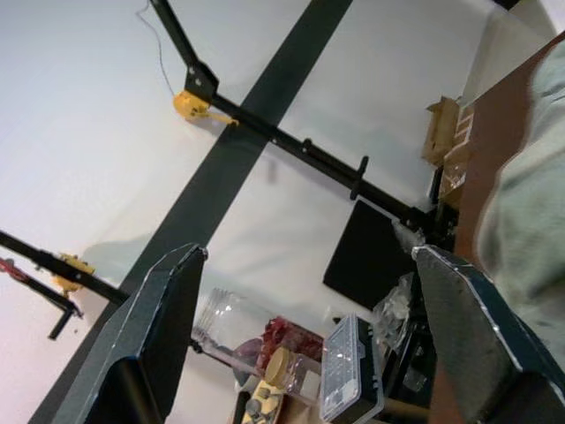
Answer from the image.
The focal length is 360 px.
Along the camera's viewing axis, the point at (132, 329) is 3in out.
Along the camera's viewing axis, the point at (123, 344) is 3in out.
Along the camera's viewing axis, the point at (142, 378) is 3in out.
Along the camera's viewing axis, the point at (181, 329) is 3in out.
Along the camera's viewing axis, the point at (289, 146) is 48in out.
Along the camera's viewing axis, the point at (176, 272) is 3in out.
